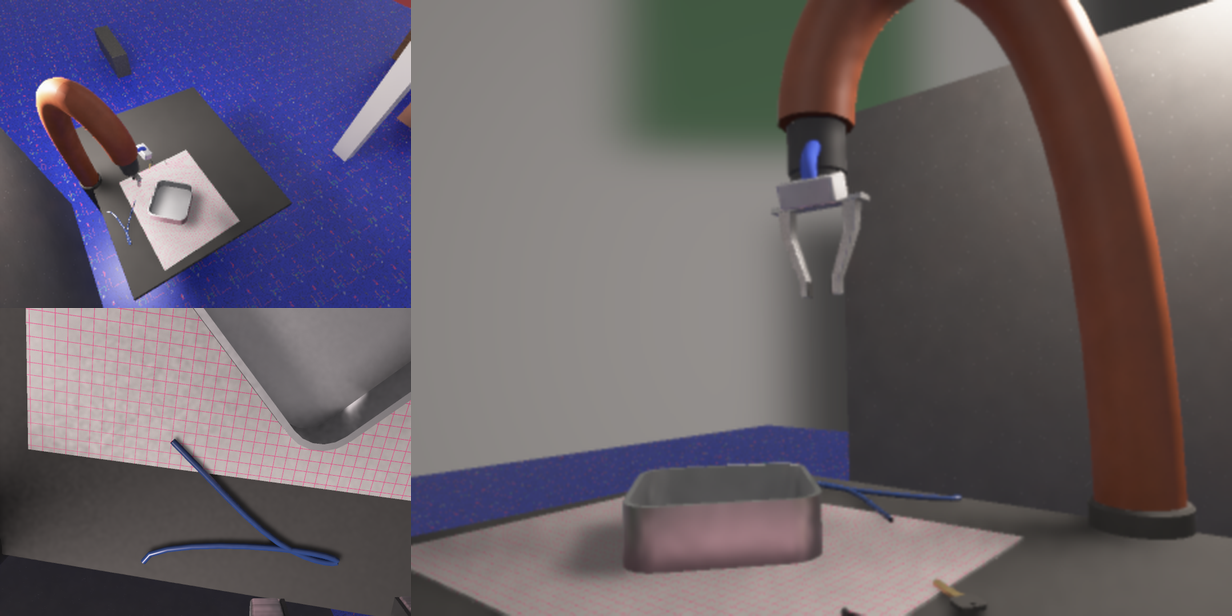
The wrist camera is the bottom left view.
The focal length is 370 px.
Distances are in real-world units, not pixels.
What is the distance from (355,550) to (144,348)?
25.4 cm

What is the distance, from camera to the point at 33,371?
0.285 meters

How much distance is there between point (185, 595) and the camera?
70.3cm

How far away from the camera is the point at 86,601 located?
2.098 feet

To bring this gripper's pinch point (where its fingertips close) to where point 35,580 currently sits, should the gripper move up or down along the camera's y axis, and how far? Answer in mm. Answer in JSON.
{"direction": "down", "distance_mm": 177}

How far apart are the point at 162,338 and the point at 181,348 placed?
0.016 meters

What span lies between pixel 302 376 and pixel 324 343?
0.091 ft

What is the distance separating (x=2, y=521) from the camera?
33.1cm

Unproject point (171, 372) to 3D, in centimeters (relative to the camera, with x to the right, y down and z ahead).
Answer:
(-2.6, -6.9, 28.4)

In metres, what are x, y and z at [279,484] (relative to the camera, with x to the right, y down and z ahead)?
(0.064, 0.020, 0.316)

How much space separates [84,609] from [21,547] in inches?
13.09

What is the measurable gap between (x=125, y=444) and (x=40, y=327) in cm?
10.8

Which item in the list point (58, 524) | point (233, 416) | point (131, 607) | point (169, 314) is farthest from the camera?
point (131, 607)

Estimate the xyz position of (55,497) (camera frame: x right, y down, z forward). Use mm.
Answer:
(-131, 31, 322)

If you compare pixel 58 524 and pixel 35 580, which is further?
pixel 35 580

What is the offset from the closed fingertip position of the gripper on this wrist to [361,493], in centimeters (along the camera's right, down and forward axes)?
(10.2, -1.0, 22.5)

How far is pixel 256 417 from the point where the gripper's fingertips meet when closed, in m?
0.218

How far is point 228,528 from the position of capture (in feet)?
1.082

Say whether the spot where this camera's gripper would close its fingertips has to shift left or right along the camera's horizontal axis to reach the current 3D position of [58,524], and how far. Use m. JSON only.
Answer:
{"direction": "left", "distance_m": 0.164}

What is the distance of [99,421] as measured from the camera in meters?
0.297

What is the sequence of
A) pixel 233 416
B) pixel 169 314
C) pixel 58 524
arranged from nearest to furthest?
pixel 169 314 → pixel 233 416 → pixel 58 524

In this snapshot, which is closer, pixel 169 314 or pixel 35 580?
pixel 169 314

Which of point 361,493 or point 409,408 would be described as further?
point 361,493

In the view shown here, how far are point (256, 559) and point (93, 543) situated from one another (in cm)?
15.1

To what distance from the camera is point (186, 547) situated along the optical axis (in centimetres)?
32.8

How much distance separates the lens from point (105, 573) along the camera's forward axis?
71.8 cm

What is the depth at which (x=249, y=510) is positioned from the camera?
1.062ft
